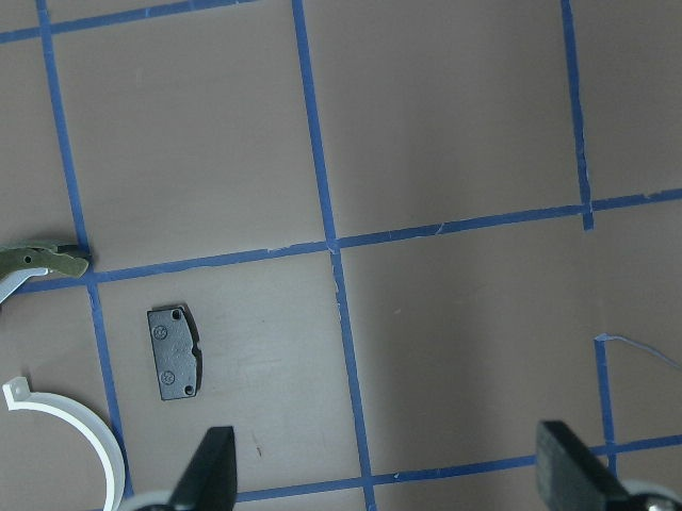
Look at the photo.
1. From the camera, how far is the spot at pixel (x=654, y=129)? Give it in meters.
Depth: 0.46 m.
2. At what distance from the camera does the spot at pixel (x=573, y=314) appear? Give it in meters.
It's about 0.47 m away.
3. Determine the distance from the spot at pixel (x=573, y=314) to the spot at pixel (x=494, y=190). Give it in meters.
Somewhere around 0.14 m.
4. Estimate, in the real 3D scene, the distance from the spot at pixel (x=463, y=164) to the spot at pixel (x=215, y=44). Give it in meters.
Around 0.26 m.
